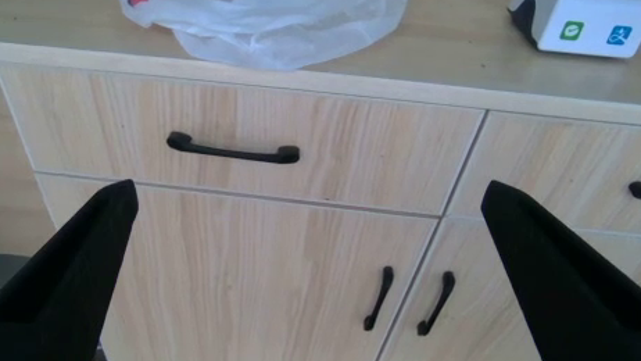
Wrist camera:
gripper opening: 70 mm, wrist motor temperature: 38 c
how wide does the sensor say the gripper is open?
the gripper opening reads 70 mm.
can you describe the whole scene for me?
a light wood-look cabinet unit fills most of the view, with drawers above doors and dark handles on them. on top there's a crumpled whitish plastic bag and part of a white object with a green and a blue square on it. two black gripper fingers poke in from the left and right sides.
please estimate depth for the drawer fronts at (239, 120)
In m, please. Use a full sentence.
From the look of it, the drawer fronts at (239, 120) are 0.438 m from the camera.
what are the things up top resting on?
a light wood-look countertop
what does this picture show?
it shows pale wood-grain cabinets with black handles, seen from between two black gripper fingers, with a plastic bag on the countertop.
